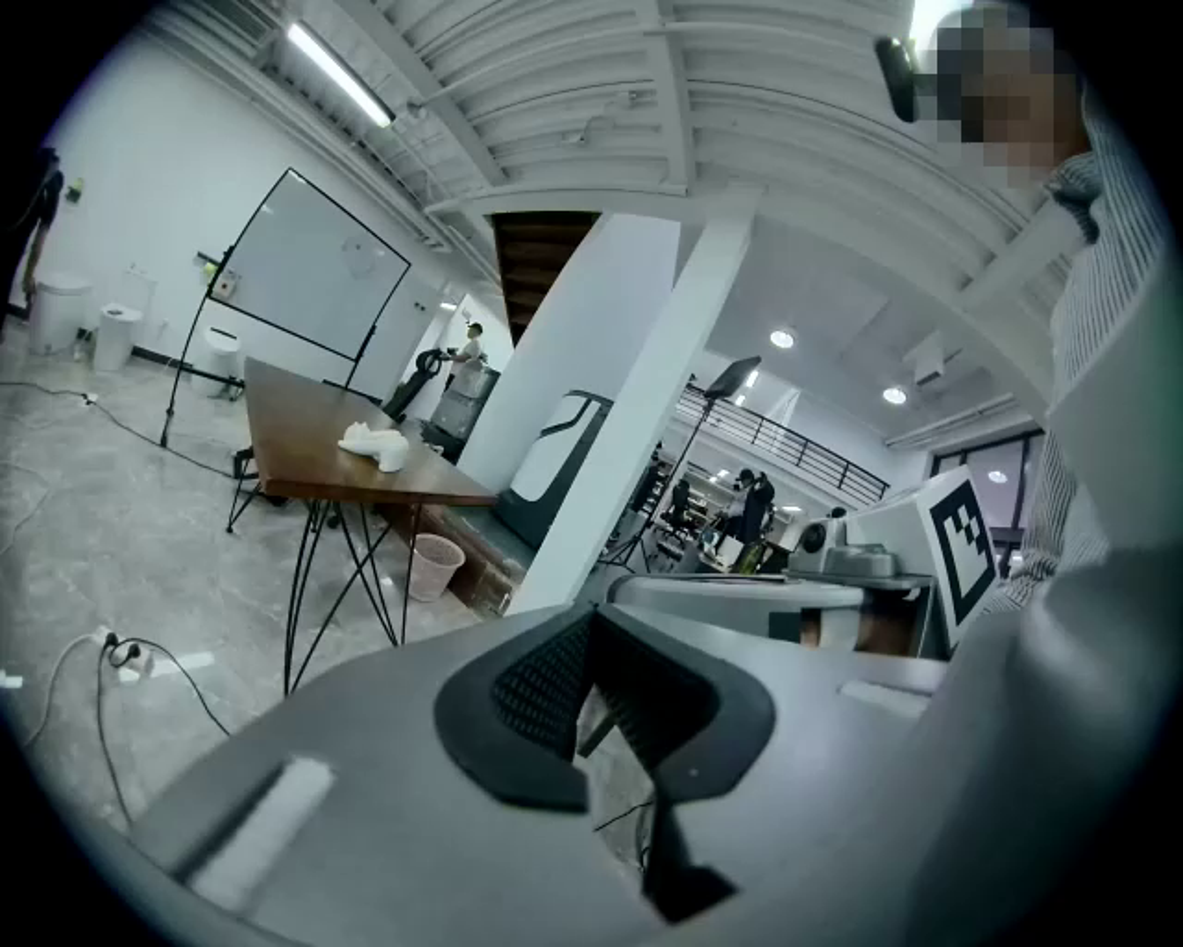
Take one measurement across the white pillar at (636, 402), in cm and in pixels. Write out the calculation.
Physical size ≈ 22.5 cm
Edge pixels: (620, 394), (666, 417)
Size in pixels = √((666 − 620)² + (417 − 394)²) = 51 px
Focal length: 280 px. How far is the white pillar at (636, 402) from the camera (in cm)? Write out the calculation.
Depth = focal length × physical size ÷ size in pixels = 280 × 22.5 ÷ 51 = 123.5 cm
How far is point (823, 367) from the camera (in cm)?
410.4
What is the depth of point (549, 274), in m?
2.553
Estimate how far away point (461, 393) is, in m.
2.801
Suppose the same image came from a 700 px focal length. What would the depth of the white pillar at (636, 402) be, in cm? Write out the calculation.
Depth = focal length × physical size ÷ size in pixels = 700 × 22.5 ÷ 51 = 308.8 cm
